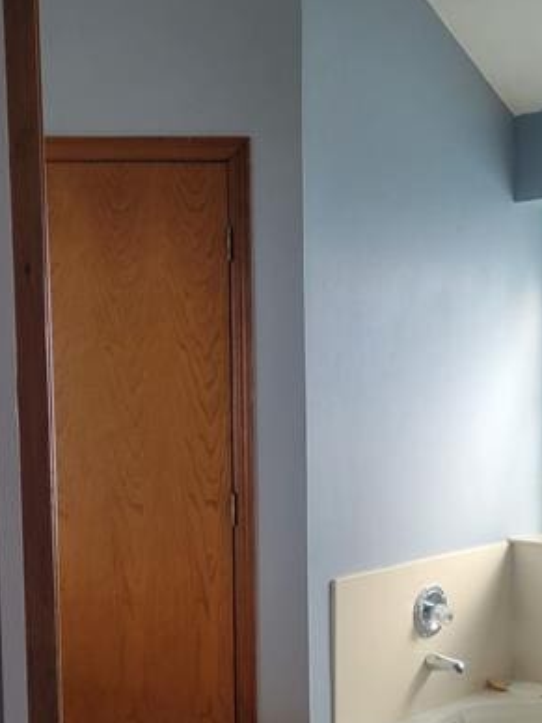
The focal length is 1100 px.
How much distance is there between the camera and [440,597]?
3.47 meters

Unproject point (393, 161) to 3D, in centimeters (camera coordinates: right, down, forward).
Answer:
(37, -59, 337)

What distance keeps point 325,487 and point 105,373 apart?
688 millimetres

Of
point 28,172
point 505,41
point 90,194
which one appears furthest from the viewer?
point 505,41

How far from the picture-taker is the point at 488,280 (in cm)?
377

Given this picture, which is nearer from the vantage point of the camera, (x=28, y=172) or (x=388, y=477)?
(x=28, y=172)

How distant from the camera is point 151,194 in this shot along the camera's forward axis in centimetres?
301

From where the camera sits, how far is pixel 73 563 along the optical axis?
3.03 meters

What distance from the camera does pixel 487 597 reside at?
3.75 meters

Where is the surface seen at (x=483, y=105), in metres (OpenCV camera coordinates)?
(0.70, -0.84, 3.75)

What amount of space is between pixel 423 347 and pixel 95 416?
107cm

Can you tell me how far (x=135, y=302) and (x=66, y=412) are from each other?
0.35m

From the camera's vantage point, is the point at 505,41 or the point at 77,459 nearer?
the point at 77,459

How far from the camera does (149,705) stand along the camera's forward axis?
3.03m

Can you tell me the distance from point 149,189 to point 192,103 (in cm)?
25

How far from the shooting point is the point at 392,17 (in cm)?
337

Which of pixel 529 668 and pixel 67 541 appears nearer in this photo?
pixel 67 541

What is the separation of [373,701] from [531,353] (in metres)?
1.44

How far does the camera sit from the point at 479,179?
373 centimetres

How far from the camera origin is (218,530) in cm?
302

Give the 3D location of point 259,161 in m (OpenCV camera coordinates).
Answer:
(-0.03, -0.53, 3.02)

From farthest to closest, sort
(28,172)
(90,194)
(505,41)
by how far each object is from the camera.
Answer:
1. (505,41)
2. (90,194)
3. (28,172)

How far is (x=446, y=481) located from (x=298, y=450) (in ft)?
2.43
